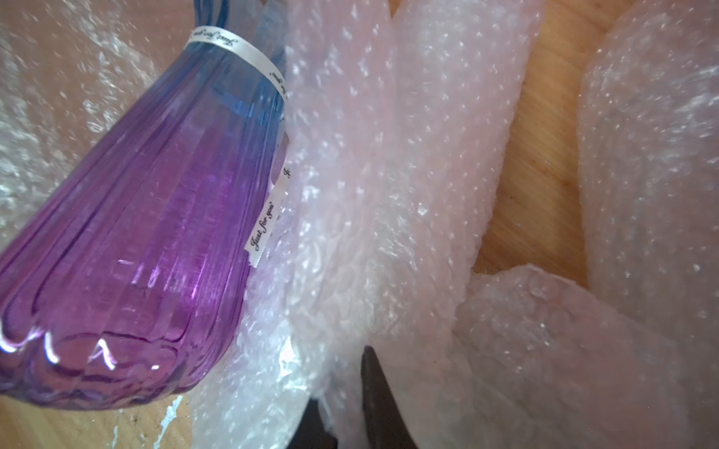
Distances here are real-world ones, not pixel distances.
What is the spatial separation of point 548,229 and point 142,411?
1.052 feet

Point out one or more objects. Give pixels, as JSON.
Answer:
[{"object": "bubble wrap", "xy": [389, 194]}]

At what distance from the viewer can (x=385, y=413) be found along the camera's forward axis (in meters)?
0.065

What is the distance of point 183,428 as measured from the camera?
0.561ft

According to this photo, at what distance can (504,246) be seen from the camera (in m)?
0.192

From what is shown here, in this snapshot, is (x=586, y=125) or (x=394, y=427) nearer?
(x=394, y=427)

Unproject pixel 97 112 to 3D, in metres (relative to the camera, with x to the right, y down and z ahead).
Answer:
(-0.226, -0.089, 0.223)

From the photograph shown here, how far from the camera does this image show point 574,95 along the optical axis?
217 mm

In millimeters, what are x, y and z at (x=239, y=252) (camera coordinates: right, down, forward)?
(-53, 14, 118)

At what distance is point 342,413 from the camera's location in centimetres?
6.9

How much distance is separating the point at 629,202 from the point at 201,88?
0.764ft

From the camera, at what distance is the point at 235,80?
12.3cm

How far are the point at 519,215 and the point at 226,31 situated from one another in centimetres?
22.2

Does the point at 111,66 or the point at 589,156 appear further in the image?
the point at 111,66

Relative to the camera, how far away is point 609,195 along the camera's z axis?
0.155 metres

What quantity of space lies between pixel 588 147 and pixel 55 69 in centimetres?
46.2

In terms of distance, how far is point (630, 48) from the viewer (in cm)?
16.0

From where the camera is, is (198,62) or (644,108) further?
(644,108)
